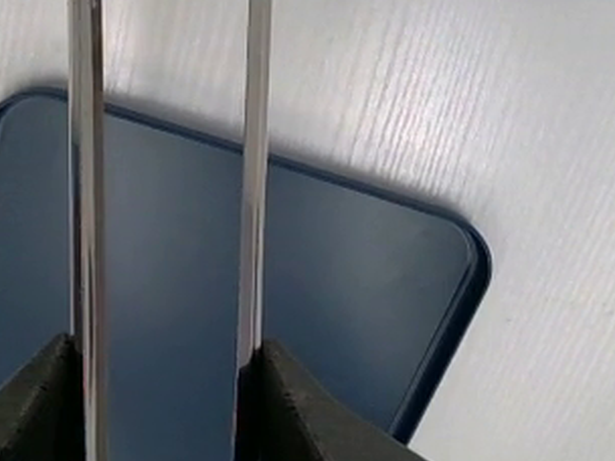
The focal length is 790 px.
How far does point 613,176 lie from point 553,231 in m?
0.03

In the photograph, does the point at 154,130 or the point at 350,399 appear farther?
the point at 350,399

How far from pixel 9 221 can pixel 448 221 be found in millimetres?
157

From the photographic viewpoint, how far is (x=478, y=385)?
0.32 meters

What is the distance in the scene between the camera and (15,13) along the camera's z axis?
250 mm

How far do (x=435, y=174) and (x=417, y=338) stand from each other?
6.4cm

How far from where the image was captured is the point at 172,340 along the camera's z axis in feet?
0.98

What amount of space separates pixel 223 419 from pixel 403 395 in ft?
0.23

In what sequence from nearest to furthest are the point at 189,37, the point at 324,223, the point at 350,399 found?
the point at 189,37, the point at 324,223, the point at 350,399

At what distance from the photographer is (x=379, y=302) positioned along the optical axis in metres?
0.30

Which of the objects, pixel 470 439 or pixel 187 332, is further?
pixel 470 439

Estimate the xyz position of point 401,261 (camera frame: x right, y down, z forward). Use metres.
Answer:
(0.033, 0.012, 0.295)

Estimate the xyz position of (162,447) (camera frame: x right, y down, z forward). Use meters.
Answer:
(-0.059, 0.089, 0.317)

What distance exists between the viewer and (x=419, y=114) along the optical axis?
276 millimetres

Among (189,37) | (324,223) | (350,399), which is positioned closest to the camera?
(189,37)

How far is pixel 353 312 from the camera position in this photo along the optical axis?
30.1 centimetres

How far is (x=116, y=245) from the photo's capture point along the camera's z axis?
0.926ft

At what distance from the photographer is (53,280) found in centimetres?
28.5

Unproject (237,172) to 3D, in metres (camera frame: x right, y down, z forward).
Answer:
(-0.025, -0.020, 0.276)

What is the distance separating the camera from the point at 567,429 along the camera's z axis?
1.080 feet

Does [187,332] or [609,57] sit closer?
[609,57]

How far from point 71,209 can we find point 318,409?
188 millimetres
